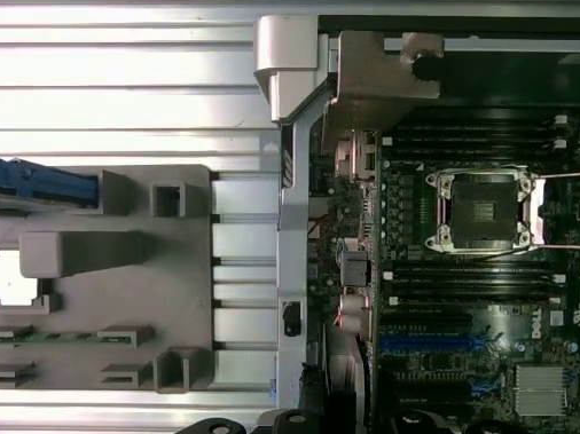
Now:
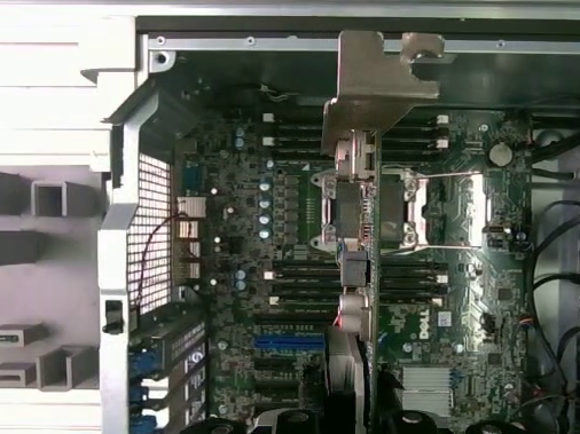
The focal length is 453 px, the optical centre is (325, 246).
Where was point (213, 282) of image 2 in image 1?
[330, 282]
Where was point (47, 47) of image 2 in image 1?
[154, 47]
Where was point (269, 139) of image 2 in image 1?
[389, 139]
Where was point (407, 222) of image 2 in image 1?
[521, 222]
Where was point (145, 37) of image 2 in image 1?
[325, 36]
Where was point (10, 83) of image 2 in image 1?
[116, 83]
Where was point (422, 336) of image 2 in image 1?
[534, 335]
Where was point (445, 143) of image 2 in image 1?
[563, 143]
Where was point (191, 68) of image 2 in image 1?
hidden
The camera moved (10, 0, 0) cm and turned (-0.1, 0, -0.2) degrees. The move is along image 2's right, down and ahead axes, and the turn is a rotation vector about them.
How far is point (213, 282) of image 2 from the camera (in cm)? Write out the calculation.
In image 1: (330, 282)
Lens distortion: small
Without the rotation = (330, 282) rotated by (0.1, 0, 0.2) degrees = (330, 281)
Shift in x = 330 - 213 = 117 px
Pixels from centre = 330 - 325 = 5 px
Depth = (focal length × move right - pixels from centre × move ahead) / shift = (453 × 10 - 5 × 0) / 117 = (4530 - 0) / 117 = 4530 / 117 = 38.7 cm
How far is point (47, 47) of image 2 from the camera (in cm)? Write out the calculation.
In image 1: (154, 47)
Lens distortion: small
Without the rotation = (154, 47) rotated by (0.1, 0, 0.2) degrees = (155, 45)
Shift in x = 155 - 47 = 108 px
Pixels from centre = 155 - 325 = -170 px
Depth = (focal length × move right - pixels from centre × move ahead) / shift = (453 × 10 - (-170) × 0) / 108 = (4530 - 0) / 108 = 4530 / 108 = 41.9 cm
